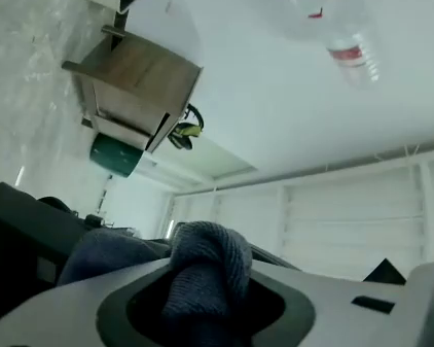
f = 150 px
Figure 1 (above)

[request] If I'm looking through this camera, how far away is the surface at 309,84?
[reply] 1.04 m
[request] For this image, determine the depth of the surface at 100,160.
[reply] 1.82 m
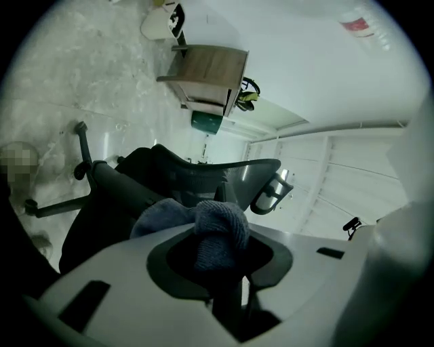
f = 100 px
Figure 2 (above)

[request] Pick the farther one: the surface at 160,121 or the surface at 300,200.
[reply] The surface at 300,200
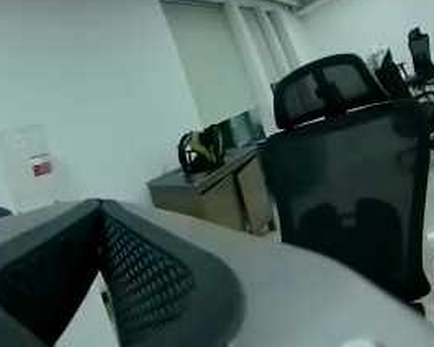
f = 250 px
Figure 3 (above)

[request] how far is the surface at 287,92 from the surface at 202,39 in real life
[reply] 2.66 m
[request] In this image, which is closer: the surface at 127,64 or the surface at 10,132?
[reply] The surface at 10,132
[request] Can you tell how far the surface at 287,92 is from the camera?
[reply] 0.85 m
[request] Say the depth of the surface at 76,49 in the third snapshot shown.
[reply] 1.51 m
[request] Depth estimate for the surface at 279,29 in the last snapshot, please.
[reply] 4.92 m
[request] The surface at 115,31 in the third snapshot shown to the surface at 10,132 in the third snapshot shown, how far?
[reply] 1.37 m
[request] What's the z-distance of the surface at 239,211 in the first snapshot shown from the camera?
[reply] 3.39 m
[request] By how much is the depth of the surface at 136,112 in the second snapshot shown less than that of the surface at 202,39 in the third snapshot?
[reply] 2.42 m
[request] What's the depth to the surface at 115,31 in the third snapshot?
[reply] 1.79 m
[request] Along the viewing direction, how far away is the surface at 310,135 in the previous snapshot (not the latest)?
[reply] 1.86 m
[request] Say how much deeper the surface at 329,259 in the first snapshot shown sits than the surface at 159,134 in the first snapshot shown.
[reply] 0.54 m
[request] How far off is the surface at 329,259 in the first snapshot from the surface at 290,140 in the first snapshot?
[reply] 1.61 m
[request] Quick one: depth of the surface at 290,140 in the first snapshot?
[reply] 1.76 m
